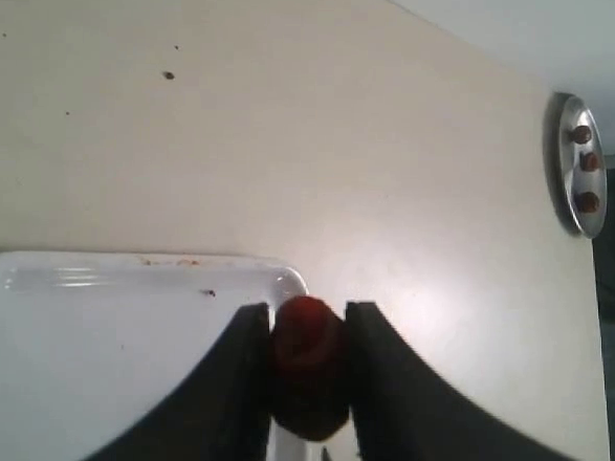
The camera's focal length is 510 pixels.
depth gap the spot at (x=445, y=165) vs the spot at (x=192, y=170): 20.9 centimetres.
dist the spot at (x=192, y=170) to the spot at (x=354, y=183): 14.2 centimetres.
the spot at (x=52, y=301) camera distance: 21.5 centimetres.
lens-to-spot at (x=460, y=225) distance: 49.2 centimetres.
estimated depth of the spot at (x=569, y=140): 74.6 centimetres.
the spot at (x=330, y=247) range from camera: 35.1 centimetres.
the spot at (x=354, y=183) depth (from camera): 37.6 centimetres.
